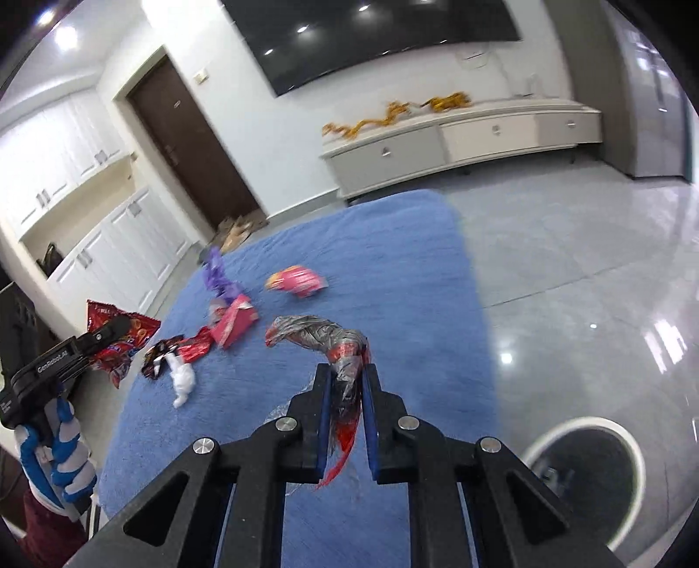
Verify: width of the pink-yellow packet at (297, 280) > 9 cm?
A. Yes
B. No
B
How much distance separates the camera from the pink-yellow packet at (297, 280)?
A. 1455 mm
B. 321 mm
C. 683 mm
B
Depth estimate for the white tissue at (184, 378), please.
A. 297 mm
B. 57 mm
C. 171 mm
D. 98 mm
A
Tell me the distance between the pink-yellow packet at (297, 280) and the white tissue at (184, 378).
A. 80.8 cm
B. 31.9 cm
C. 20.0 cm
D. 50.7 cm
C
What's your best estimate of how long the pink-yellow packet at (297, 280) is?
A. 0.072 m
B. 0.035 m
A
